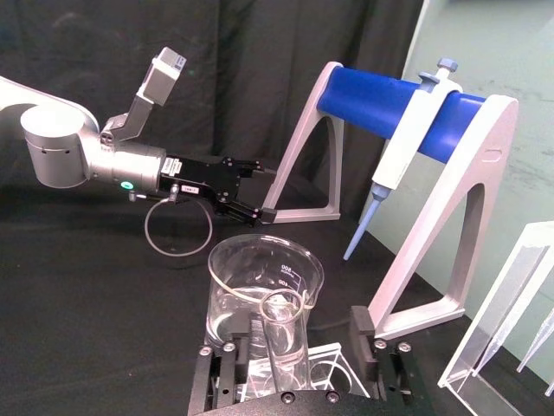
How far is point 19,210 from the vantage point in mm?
506

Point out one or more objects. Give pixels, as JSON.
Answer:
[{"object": "tube", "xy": [283, 341]}, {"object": "beaker", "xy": [260, 287]}]

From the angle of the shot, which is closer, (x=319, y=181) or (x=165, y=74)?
(x=165, y=74)

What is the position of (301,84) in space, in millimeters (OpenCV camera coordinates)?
(67, -328, 897)

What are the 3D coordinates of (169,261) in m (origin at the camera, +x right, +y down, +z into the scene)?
(-0.145, 0.071, 0.461)

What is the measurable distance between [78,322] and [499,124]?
17.69 inches

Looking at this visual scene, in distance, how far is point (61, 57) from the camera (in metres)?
0.711

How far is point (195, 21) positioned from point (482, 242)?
70.9 centimetres

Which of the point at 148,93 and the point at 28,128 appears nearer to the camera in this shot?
the point at 148,93

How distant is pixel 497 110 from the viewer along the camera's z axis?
302 mm

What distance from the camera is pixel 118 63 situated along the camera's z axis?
74.6 cm

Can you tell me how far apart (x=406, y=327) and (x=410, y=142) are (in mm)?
220

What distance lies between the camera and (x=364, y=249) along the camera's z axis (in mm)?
592

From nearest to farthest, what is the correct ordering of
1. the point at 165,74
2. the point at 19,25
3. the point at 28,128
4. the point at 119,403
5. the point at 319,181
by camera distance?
the point at 119,403 < the point at 165,74 < the point at 28,128 < the point at 19,25 < the point at 319,181

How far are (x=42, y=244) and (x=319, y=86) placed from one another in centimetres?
45.4

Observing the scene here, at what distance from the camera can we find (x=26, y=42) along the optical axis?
683 mm

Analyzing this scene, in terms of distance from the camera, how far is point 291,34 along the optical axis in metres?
0.828

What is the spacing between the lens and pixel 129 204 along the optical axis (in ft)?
1.899
